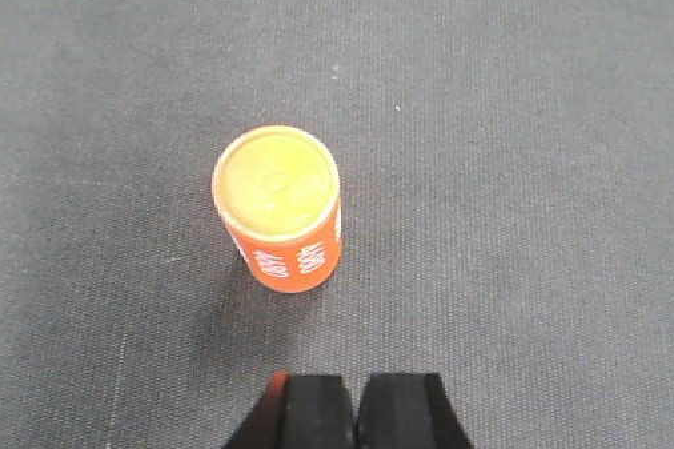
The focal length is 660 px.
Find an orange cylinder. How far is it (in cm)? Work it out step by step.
Pixel: (277, 211)
Opposite edges: (218, 211), (340, 207)
Apparent size = √((340 - 218)² + (211 - 207)²) = 122 px
Actual size ≈ 4.4 cm
Distance from the camera = focal length × actual size / apparent size = 660 × 4.4 / 122 = 23.8 cm
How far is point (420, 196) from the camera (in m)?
0.308
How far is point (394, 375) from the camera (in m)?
0.117
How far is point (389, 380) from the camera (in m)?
0.109
